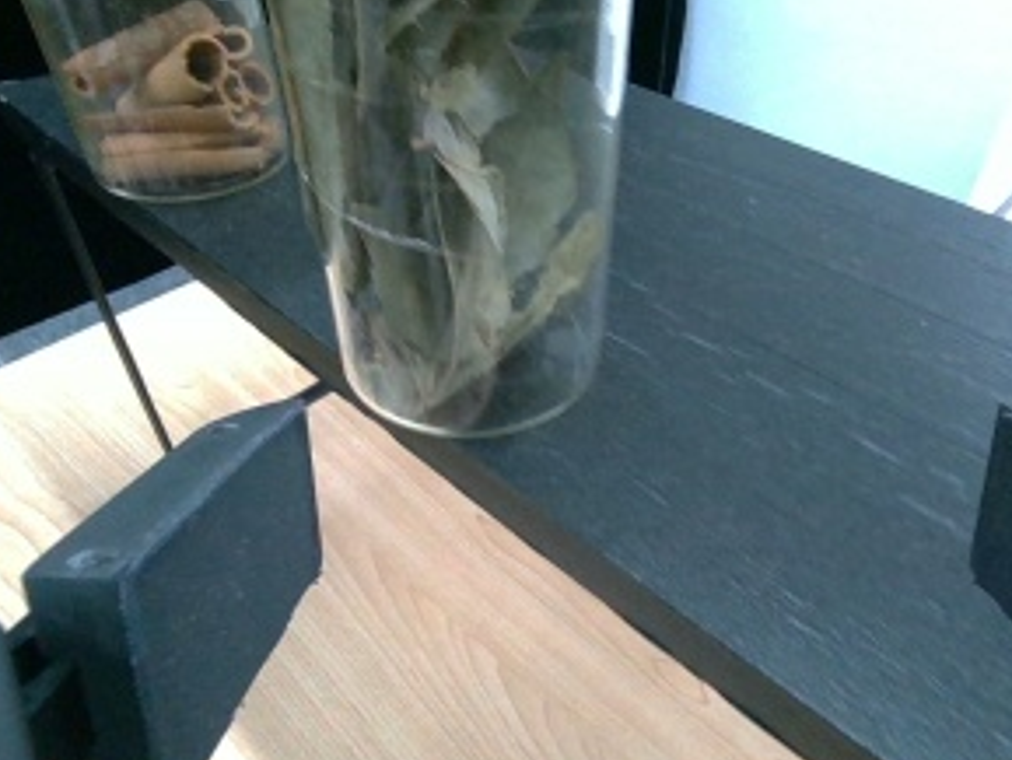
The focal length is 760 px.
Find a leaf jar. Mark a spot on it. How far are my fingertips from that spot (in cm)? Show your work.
Where the fingertips would meet: pixel (636, 436), depth ~ 11.2 cm
Leaf jar: pixel (449, 68), depth ~ 12.4 cm
Ahead = object depth - fingertip depth = 12.4 - 11.2 = 1.2 cm
Right of the fingertips ~ -2.9 cm
Down from the fingertips ~ -5.9 cm
Straight-line distance = sqrt(ahead**2 + right**2 + down**2) = sqrt(1.2**2 + (-2.9)**2 + (-5.9)**2) = 6.7 cm
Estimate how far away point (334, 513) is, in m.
0.422
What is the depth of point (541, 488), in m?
0.161
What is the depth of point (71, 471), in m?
0.437
